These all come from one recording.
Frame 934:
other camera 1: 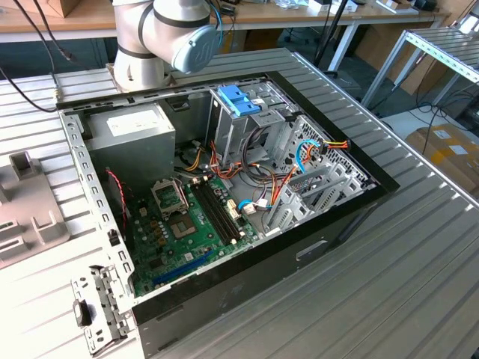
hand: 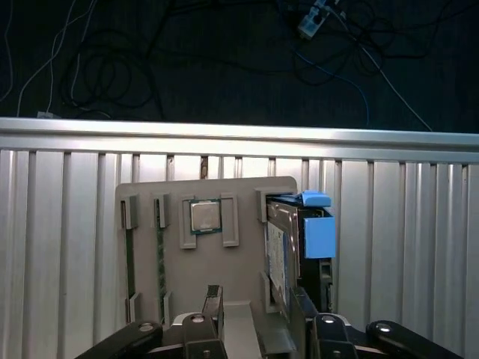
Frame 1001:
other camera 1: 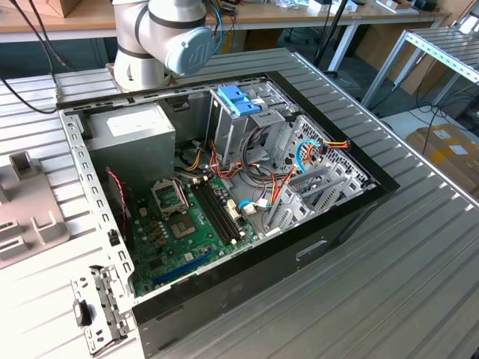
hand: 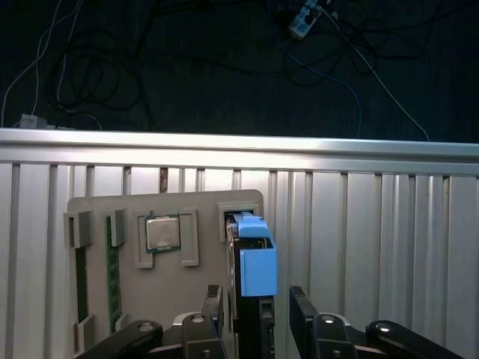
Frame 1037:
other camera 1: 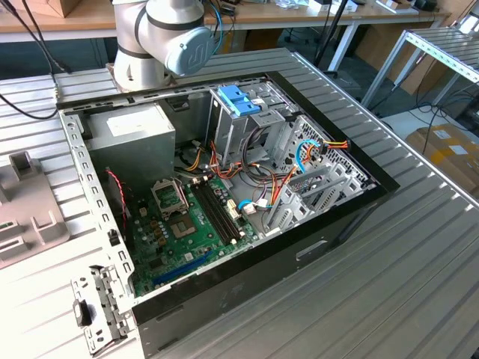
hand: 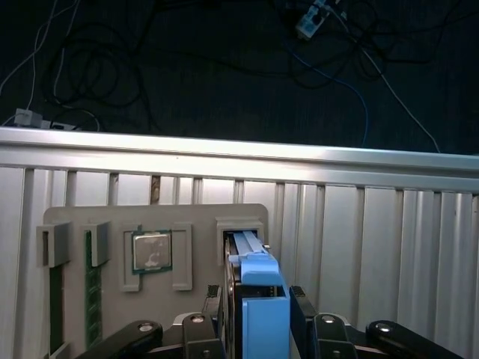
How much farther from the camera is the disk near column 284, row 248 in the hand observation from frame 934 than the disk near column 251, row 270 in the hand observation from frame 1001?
6.8 cm.
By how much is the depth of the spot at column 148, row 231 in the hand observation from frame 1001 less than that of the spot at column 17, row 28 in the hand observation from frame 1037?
79.0 cm.
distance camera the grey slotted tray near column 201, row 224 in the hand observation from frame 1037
Approx. 27.5 cm.
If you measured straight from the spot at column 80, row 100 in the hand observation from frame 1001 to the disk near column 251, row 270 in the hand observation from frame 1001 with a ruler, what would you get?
Approx. 120.0 cm.
